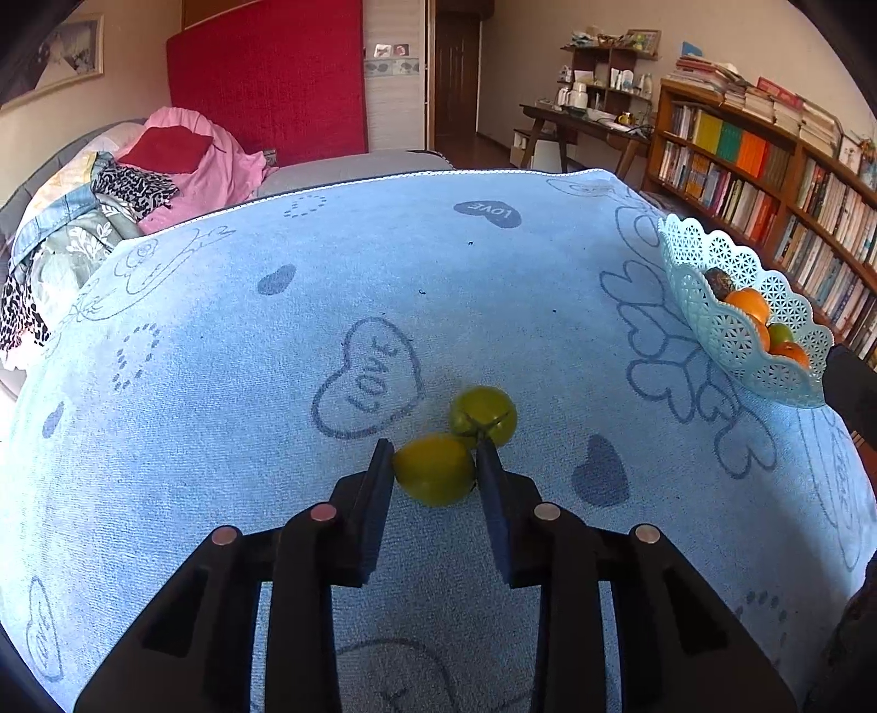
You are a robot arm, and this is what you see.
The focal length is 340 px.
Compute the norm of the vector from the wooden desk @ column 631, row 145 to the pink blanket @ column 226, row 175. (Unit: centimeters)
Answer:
196.2 cm
